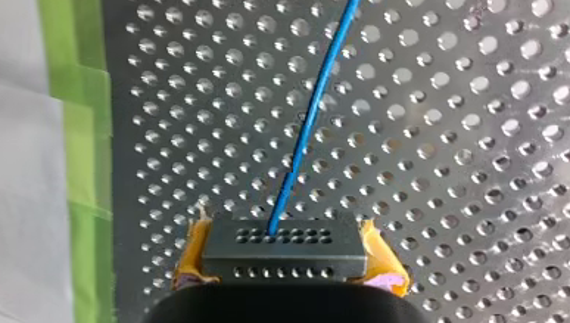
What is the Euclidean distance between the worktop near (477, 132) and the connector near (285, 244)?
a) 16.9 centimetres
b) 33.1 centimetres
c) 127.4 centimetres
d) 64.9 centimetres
a
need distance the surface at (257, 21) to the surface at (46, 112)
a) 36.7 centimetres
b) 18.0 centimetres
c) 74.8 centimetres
b
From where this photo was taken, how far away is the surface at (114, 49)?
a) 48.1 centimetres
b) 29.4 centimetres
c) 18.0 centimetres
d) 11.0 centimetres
b
